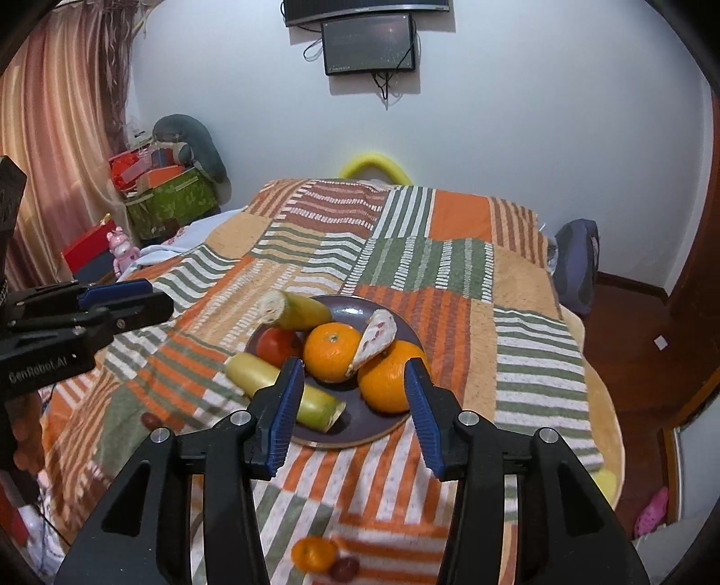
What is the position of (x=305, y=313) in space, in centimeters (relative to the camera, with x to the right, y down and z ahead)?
(-4.4, 1.5, 26.0)

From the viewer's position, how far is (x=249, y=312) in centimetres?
35.8

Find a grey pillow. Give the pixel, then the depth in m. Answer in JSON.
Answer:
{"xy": [198, 149], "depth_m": 1.233}

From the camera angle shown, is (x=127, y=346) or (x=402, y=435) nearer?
(x=402, y=435)

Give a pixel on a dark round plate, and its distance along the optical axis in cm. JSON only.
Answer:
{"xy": [407, 331], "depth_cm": 31.0}

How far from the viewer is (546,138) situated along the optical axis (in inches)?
34.21

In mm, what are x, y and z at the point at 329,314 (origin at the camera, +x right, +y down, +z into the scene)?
(-25, 18, 304)

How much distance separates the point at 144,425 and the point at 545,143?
5.066 feet

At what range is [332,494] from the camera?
19.1 cm

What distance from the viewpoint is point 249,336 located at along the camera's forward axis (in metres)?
0.324

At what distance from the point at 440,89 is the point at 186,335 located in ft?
4.150

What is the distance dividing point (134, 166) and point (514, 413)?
1845 millimetres

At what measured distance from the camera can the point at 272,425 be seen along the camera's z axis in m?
0.077

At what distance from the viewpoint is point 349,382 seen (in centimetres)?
27.5

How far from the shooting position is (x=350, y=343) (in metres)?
0.259

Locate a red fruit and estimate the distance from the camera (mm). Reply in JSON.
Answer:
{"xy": [279, 344], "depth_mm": 260}

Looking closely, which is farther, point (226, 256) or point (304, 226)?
point (304, 226)

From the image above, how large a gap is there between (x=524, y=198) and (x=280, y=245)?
3.974 ft

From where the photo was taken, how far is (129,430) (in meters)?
0.212

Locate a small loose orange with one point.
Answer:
(314, 554)

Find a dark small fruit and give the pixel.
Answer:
(344, 568)

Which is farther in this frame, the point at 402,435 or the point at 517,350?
the point at 517,350
